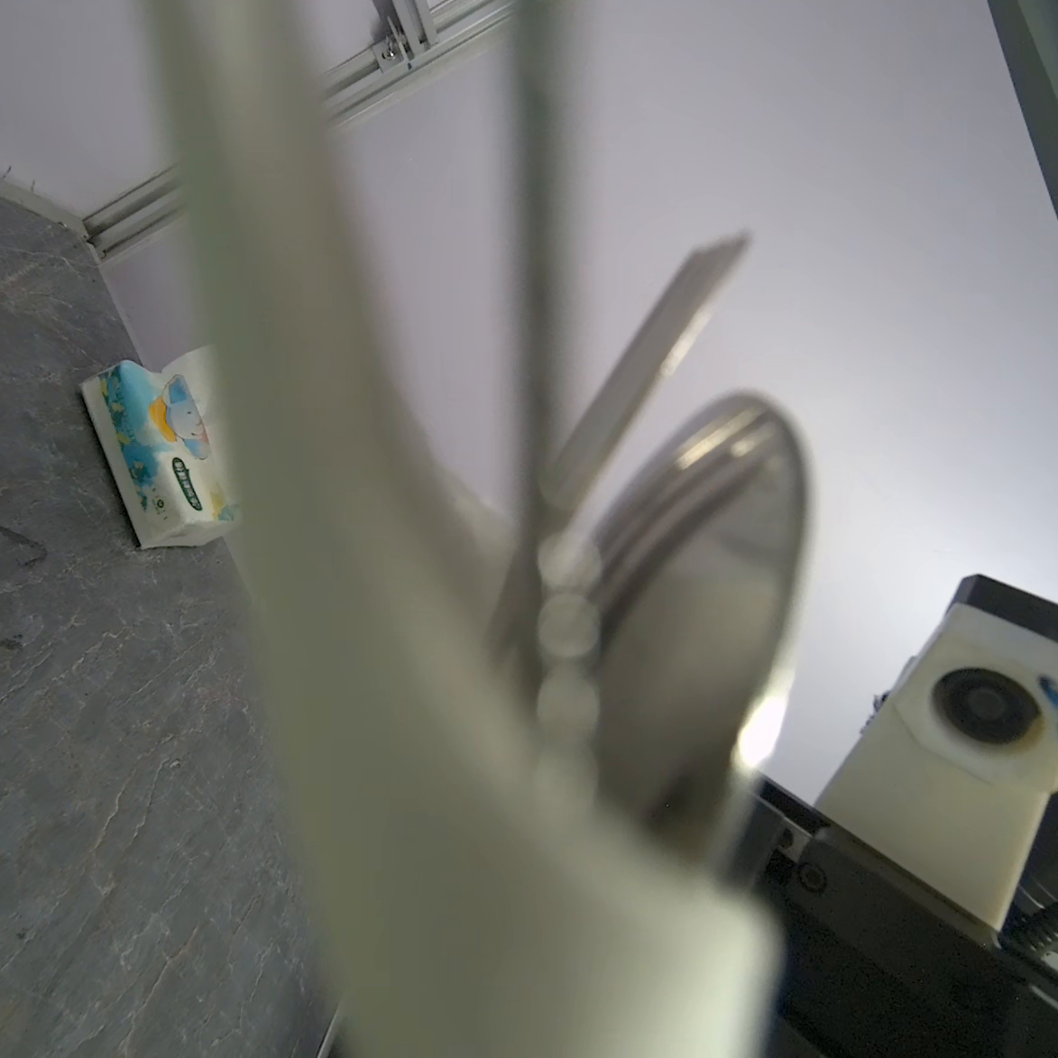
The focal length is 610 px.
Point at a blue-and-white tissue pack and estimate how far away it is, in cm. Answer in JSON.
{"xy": [159, 432], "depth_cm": 50.2}
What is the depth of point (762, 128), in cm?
64.0
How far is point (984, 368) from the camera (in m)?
0.649
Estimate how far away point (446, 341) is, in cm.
68.0
